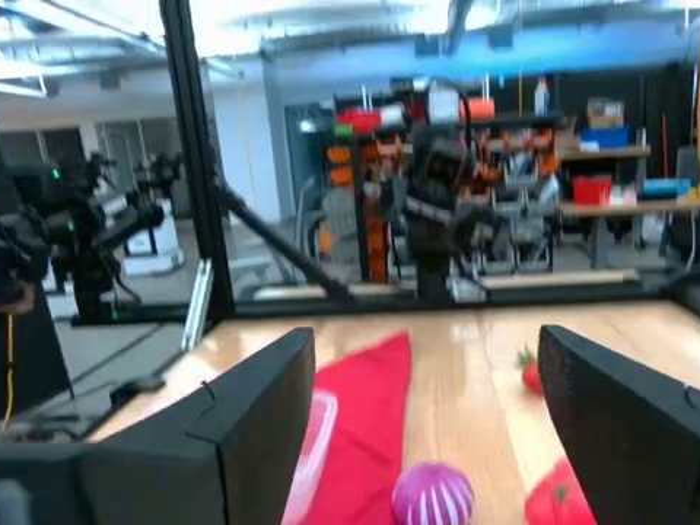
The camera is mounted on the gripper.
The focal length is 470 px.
What's the sideways direction that gets the gripper in line with the large red fruit at (557, 500)?
[A] left
[B] right
Answer: B
Can you say whether moving the gripper left would take it toward the purple-white striped ball?
[A] No
[B] Yes
Answer: A
